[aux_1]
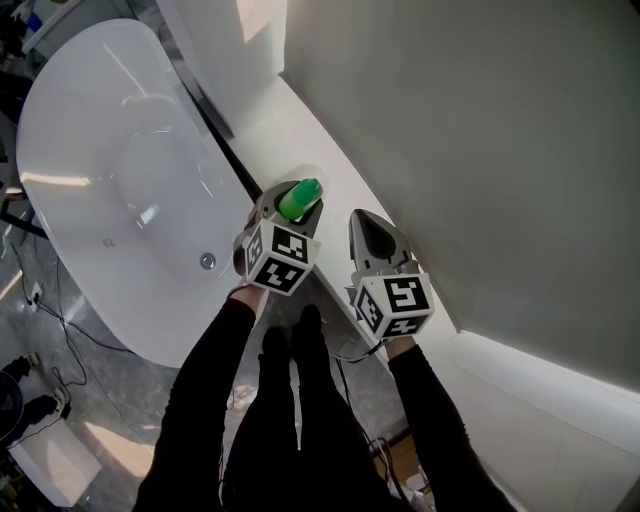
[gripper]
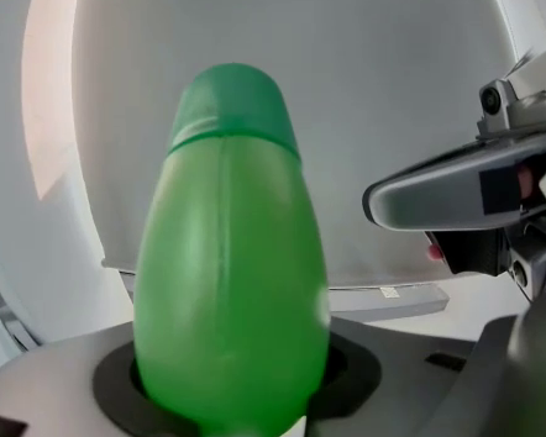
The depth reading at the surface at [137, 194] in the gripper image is 21.9 centimeters.
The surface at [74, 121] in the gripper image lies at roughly 17.0 centimeters from the camera.
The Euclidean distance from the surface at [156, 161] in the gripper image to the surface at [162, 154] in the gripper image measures 1.3 centimeters.
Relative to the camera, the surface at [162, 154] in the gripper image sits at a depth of 20.1 centimeters.
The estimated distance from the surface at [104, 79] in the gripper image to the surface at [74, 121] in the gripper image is 9.1 centimeters.
